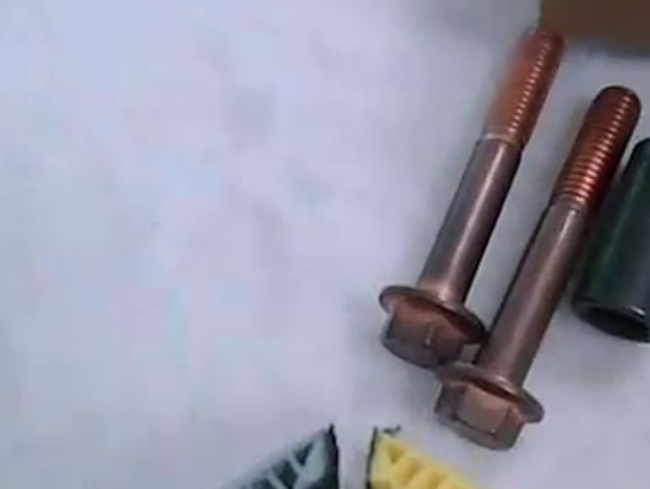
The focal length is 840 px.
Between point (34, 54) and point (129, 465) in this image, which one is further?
point (34, 54)

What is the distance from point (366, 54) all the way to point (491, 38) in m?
0.027

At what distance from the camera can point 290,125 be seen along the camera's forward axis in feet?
0.613

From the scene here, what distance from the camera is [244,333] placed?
171 millimetres

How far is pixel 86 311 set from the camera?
18.1 centimetres

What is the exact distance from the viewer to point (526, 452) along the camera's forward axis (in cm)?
15.0

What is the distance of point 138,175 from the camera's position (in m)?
0.191

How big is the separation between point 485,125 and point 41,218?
0.327 feet

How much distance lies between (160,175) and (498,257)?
0.077m

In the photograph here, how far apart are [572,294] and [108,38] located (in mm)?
125

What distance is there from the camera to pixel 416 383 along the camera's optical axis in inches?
6.26

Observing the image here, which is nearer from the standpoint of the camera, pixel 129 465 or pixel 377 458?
pixel 377 458

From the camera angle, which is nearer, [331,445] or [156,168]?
[331,445]

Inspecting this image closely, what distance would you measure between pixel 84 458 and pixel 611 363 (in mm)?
105

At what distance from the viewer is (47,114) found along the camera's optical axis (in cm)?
20.2

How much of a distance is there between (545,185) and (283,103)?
0.061m

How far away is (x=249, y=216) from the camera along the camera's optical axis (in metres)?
0.181

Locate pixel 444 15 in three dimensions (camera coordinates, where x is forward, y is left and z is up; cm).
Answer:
(18.8, -2.7, 5.0)

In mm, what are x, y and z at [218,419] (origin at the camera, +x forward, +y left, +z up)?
(166, 21, -35)

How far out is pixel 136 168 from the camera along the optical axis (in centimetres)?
19.2

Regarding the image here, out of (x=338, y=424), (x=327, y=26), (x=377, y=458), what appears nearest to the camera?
(x=377, y=458)

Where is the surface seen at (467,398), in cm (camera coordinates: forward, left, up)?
(14.5, -2.5, -2.7)

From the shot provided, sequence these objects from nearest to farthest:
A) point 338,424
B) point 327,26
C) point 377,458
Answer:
point 377,458 → point 338,424 → point 327,26
